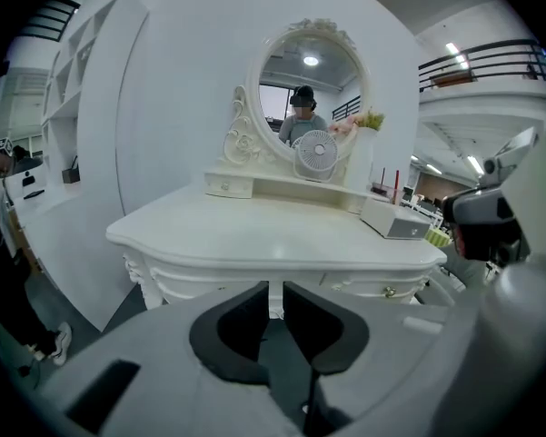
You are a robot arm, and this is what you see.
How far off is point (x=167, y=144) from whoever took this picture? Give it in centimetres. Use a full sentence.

Measured from the camera, point (x=167, y=144) is 49.0cm away.

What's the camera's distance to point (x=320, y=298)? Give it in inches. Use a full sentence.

The z-distance from the camera to point (x=320, y=298) is 2.9in.

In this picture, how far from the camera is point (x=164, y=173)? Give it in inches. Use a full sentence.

From where the picture was taken, point (x=164, y=173) is about 21.3in away.

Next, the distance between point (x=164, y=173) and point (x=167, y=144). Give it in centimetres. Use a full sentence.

The Euclidean distance from point (x=164, y=173) to point (x=167, y=144) measures 13.4cm.

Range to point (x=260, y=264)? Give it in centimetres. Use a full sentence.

The depth of point (x=260, y=264) is 21.8cm.

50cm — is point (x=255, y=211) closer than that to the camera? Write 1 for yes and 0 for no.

1

